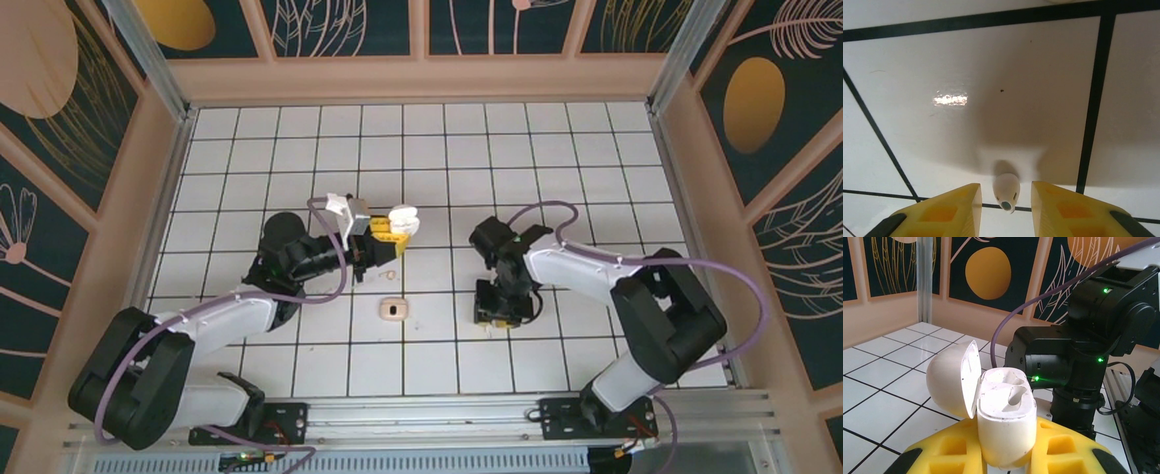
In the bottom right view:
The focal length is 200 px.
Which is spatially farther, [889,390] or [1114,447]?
[889,390]

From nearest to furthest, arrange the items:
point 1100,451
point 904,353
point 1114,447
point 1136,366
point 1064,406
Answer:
point 1100,451
point 1064,406
point 1114,447
point 904,353
point 1136,366

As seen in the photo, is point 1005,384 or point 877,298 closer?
point 1005,384

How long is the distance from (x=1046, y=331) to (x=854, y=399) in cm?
38.2

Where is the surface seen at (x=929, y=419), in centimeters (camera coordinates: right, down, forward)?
(-13.1, 11.7, 36.2)

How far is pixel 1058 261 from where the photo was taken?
62.5cm

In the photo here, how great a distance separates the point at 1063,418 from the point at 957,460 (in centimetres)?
22.3

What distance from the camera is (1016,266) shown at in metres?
0.669

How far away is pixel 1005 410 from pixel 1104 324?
0.172 metres

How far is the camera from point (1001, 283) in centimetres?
70.5

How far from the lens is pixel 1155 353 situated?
0.636 meters

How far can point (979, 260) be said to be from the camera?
0.696 m

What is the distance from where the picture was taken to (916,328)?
72.3 cm

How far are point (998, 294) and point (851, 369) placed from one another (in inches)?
20.04

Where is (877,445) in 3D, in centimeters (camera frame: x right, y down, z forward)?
(-19.0, 13.7, 30.0)

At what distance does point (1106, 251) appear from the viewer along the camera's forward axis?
576mm

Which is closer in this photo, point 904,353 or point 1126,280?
point 1126,280

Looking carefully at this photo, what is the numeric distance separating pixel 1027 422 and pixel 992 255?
28.45 inches

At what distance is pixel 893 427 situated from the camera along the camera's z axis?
33.2 cm

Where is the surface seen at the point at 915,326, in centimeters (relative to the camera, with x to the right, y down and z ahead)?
(-32.2, -11.6, 74.0)

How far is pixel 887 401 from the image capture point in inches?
15.04

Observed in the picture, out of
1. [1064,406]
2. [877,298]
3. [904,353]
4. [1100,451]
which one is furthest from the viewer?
[877,298]
